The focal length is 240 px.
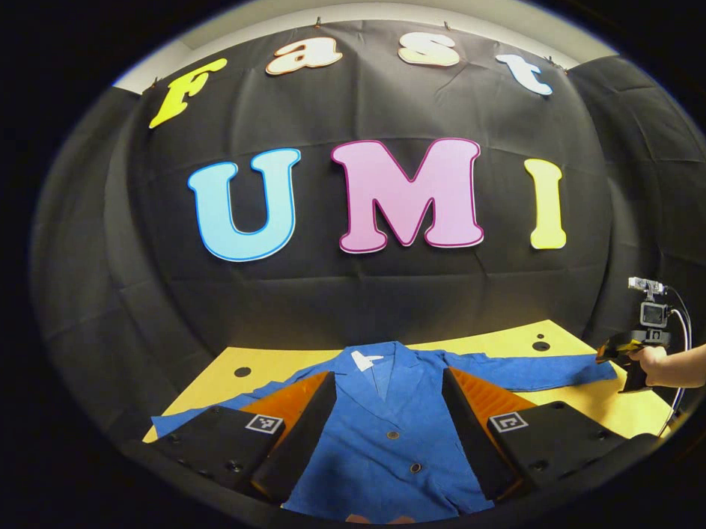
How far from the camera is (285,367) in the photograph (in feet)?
2.014

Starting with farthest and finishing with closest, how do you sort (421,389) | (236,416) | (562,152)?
(562,152) > (421,389) > (236,416)

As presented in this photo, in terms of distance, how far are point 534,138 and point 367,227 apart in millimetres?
630

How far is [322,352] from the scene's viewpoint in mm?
678

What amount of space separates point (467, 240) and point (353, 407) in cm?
52.5

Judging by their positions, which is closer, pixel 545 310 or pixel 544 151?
pixel 544 151

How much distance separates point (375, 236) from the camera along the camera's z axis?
0.586 metres

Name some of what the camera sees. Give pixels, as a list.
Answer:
- pale strip (387, 9)

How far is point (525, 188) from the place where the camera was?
1.719ft

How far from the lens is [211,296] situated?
671mm

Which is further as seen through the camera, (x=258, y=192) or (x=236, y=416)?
(x=258, y=192)

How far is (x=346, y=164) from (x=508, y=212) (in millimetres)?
458

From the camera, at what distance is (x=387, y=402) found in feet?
1.294

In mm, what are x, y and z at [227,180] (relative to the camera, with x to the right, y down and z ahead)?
(-355, -260, 560)

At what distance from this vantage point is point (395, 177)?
54.2 centimetres

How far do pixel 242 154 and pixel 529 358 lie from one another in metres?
0.971

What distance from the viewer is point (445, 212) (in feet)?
1.808

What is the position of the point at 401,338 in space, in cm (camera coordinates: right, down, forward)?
(13.8, 24.6, 65.6)
